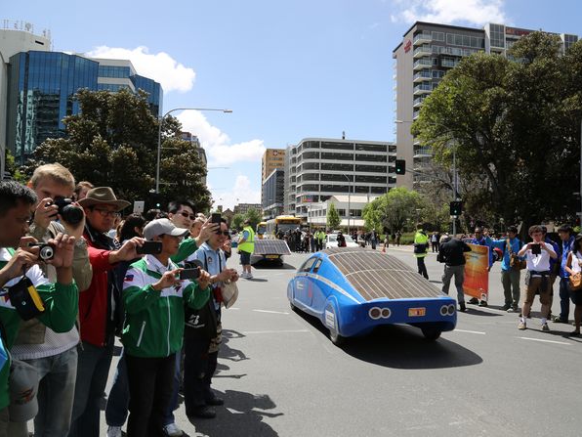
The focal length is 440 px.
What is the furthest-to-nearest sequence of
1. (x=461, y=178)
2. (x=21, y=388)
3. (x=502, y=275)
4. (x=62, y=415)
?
1. (x=461, y=178)
2. (x=502, y=275)
3. (x=62, y=415)
4. (x=21, y=388)

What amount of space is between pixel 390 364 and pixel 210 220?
10.7ft

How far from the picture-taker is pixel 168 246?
10.6 ft

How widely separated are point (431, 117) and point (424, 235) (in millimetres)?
25188

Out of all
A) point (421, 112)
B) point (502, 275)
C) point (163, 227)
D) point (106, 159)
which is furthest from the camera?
point (421, 112)

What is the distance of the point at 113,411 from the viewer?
3.43 metres

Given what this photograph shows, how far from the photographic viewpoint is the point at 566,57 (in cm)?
3249

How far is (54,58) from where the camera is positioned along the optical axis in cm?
7741

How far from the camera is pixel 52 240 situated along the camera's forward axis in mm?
2025

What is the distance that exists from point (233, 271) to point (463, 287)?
8989 millimetres

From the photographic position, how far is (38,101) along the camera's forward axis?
77.1m

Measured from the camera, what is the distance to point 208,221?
13.5 ft

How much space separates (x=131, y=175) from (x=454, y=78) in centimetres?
2621

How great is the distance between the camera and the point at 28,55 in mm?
76807

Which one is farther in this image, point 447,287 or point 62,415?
point 447,287

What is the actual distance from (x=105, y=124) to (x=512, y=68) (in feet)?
99.0

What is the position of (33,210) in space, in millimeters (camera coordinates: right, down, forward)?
(-1366, -41, 2359)

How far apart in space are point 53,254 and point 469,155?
3780 centimetres

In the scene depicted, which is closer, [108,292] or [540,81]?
[108,292]

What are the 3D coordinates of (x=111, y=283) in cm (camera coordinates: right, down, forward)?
(-131, 47, 323)

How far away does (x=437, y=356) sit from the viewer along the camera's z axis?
6158 mm

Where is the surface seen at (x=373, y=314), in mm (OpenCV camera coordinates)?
(1106, 1284, 5926)

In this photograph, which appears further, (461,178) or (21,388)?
(461,178)
